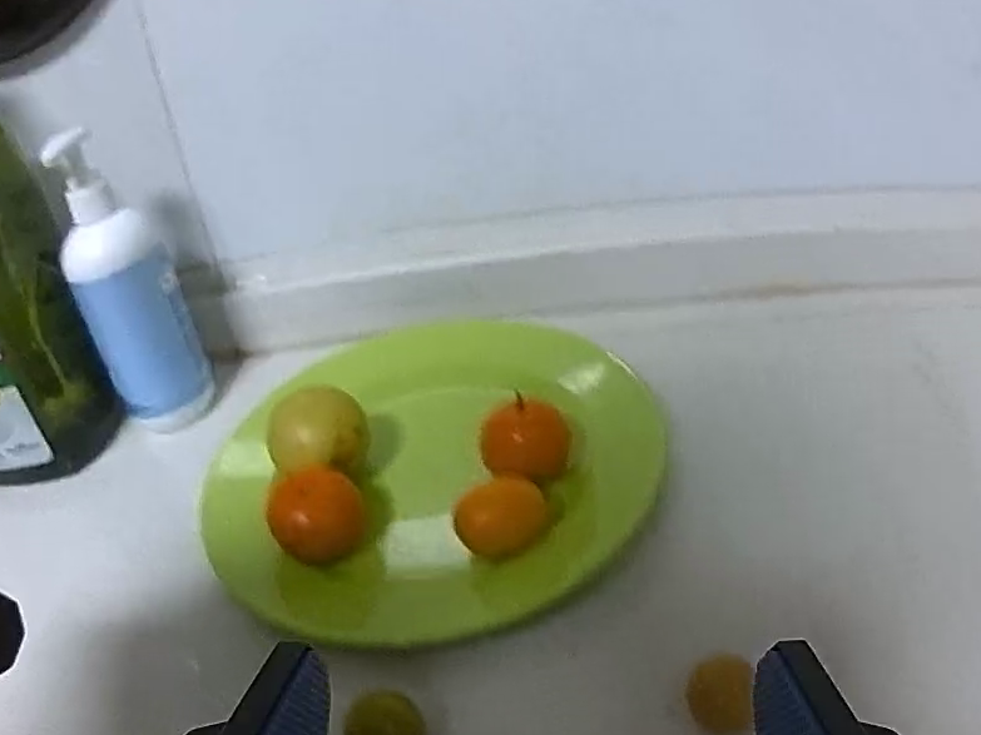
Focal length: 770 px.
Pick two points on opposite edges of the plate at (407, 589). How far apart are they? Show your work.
Real span ≈ 21.7 cm
Edges: (205, 551), (662, 417)
Apparent span = √((662 − 205)² + (551 − 417)²) = 476 px
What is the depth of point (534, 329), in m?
0.423
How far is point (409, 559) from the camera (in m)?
0.323
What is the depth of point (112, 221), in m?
0.357
